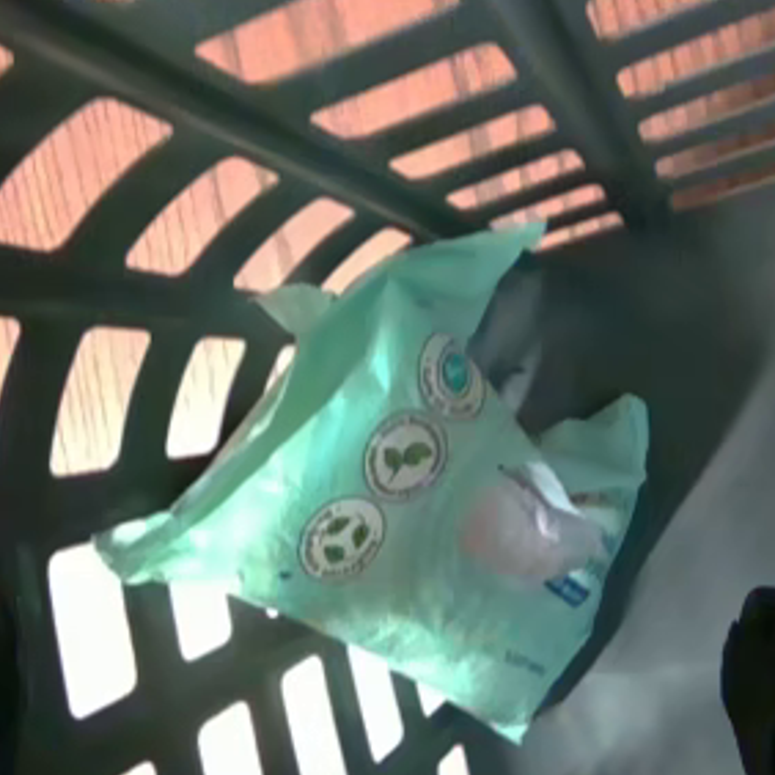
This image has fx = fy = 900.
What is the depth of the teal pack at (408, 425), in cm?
13.3
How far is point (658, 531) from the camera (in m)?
0.20
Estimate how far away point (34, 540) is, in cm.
10.7
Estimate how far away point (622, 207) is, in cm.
17.6
